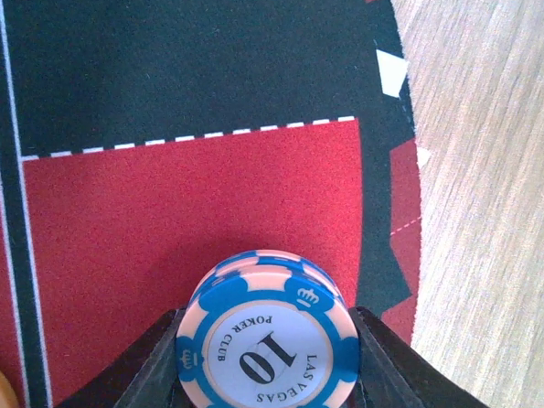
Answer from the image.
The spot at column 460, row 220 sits 116 mm from the camera.
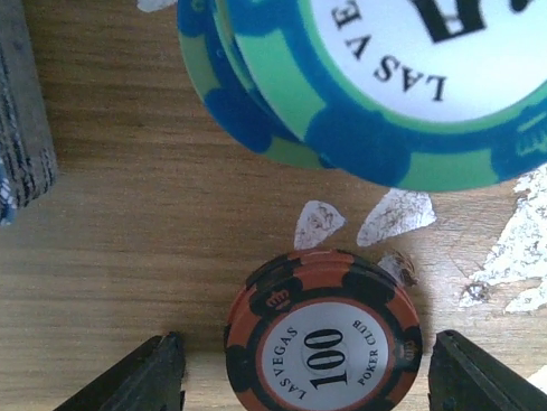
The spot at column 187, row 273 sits 92 mm from the camera.
